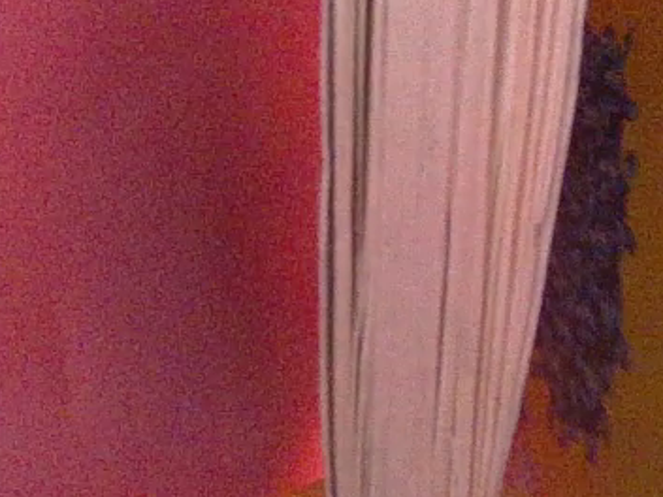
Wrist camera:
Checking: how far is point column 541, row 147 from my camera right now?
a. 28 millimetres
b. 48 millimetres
b
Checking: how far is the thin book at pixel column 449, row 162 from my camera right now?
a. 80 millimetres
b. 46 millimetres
b
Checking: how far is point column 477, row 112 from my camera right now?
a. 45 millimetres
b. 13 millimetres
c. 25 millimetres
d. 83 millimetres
a
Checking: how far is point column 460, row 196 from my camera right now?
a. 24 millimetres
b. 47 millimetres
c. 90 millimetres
b
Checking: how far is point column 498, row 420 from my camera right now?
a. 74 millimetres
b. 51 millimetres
b
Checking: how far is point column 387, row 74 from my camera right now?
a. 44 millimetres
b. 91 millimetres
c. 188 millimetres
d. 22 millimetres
a
